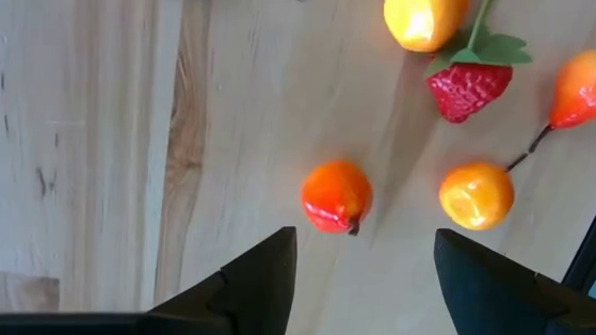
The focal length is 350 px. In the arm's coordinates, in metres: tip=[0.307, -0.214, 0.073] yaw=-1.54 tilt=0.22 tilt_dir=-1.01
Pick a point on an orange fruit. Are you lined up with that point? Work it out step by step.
Orange fruit: at (337, 195)
Where the gripper would land: (344, 217)
Offset right in the picture ≈ -0.003 m
Offset up in the picture ≈ 0.008 m
Picture right, in the arm's axes = (cos(yaw), sin(yaw)) = (cos(-1.54), sin(-1.54)) = (0.031, -1.000)
Picture up, in the arm's axes = (-sin(yaw), cos(yaw)) = (1.000, 0.031)
Move = offset right × picture right + offset up × picture up = -0.003 × (0.031, -1.000) + 0.008 × (1.000, 0.031) = (0.008, 0.003) m
New position = tip + move = (0.307, -0.214) + (0.008, 0.003) = (0.315, -0.211) m
Distance to move = √(0.008² + 0.003²) = 0.009 m
Lined up (within 0.02 m)? 0.009 < 0.02, so yes
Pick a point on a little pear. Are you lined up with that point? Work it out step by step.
Little pear: at (595, 85)
Where the gripper would land: (344, 217)
Offset right in the picture ≈ 0.106 m
Offset up in the picture ≈ 0.052 m
Picture right, in the arm's axes = (cos(yaw), sin(yaw)) = (cos(-1.54), sin(-1.54)) = (0.031, -1.000)
Picture up, in the arm's axes = (-sin(yaw), cos(yaw)) = (1.000, 0.031)
Move = offset right × picture right + offset up × picture up = 0.106 × (0.031, -1.000) + 0.052 × (1.000, 0.031) = (0.055, -0.104) m
New position = tip + move = (0.307, -0.214) + (0.055, -0.104) = (0.362, -0.318) m
Distance to move = √(0.055² + (-0.104)²) = 0.118 m
Lined up (within 0.02 m)? 0.118 ≥ 0.02, so no
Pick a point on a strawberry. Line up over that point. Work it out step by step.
Strawberry: at (468, 85)
Where the gripper would land: (344, 217)
Offset right in the picture ≈ 0.049 m
Offset up in the picture ≈ 0.052 m
Picture right, in the arm's axes = (cos(yaw), sin(yaw)) = (cos(-1.54), sin(-1.54)) = (0.031, -1.000)
Picture up, in the arm's axes = (-sin(yaw), cos(yaw)) = (1.000, 0.031)
Move = offset right × picture right + offset up × picture up = 0.049 × (0.031, -1.000) + 0.052 × (1.000, 0.031) = (0.054, -0.047) m
New position = tip + move = (0.307, -0.214) + (0.054, -0.047) = (0.361, -0.261) m
Distance to move = √(0.054² + (-0.047)²) = 0.072 m
Lined up already (within 0.02 m)? 0.072 ≥ 0.02, so no
